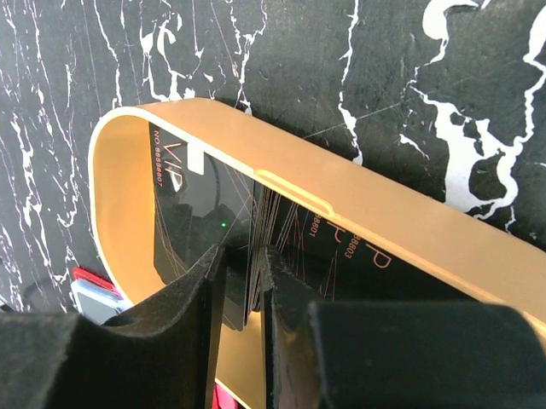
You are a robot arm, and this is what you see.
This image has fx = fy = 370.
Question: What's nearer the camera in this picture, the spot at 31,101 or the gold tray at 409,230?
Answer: I'd say the gold tray at 409,230.

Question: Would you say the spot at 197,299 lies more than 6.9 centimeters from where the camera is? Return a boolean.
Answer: true

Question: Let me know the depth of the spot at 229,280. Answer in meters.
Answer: Looks like 0.157 meters.

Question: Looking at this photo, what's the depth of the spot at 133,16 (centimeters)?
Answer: I'd estimate 17.1 centimeters.

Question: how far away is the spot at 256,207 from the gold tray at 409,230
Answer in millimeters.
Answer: That's roughly 59 millimeters.

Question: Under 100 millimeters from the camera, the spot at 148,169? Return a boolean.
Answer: false

